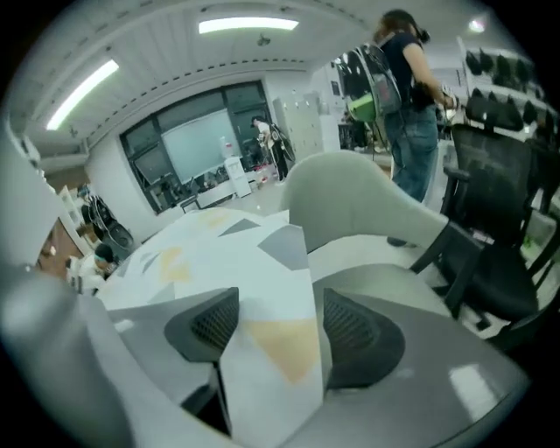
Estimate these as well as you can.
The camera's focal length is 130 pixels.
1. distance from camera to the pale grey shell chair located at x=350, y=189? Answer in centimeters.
33.0 cm
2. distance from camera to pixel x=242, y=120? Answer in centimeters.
262.6 cm
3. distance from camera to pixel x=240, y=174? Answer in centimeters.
257.2 cm
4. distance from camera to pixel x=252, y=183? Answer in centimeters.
283.3 cm
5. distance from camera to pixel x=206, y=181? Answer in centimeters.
290.7 cm
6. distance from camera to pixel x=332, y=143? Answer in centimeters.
292.1 cm
